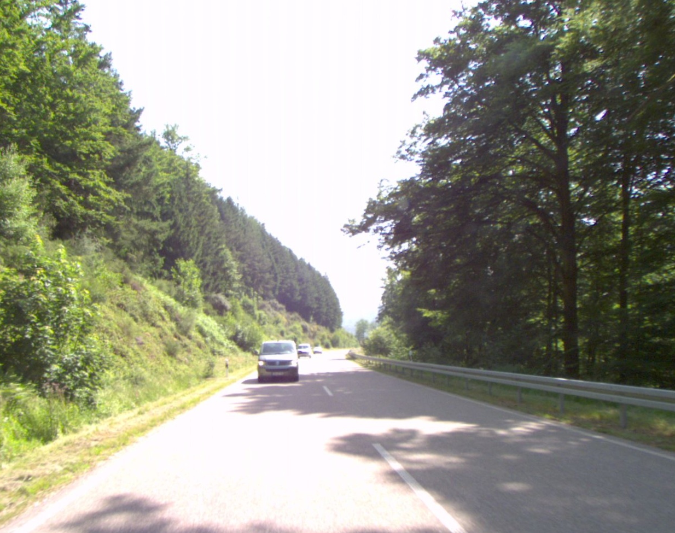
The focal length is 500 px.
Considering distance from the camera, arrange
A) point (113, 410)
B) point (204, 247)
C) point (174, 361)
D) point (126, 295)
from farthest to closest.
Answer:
1. point (204, 247)
2. point (126, 295)
3. point (174, 361)
4. point (113, 410)

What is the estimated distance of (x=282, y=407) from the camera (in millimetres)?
13192

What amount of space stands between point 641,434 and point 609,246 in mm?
35545

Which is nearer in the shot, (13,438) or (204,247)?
(13,438)

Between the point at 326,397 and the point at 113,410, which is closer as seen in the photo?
the point at 113,410

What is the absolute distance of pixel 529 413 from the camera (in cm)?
1177

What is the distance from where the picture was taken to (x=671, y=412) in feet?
26.3

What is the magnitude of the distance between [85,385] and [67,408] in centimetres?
80

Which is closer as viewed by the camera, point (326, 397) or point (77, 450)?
point (77, 450)

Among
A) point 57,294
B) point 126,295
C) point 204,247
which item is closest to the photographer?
point 57,294

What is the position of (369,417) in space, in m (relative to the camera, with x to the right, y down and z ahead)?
(0.73, 3.53, 11.37)

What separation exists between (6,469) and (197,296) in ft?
153

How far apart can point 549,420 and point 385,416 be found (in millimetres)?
3382

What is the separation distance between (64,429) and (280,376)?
45.7ft

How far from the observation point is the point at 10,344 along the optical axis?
9996 mm

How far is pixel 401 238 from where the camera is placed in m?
31.8

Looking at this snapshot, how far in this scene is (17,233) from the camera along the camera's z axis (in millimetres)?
21184

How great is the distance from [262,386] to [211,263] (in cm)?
4771

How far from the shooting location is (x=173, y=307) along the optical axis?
40862 mm

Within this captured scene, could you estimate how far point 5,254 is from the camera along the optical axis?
63.9 ft

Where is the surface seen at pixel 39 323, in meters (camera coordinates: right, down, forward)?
(-6.49, 1.21, 10.05)

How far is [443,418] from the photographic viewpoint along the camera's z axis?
11.1 meters

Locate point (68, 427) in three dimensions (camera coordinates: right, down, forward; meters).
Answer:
(-5.78, 3.41, 9.65)
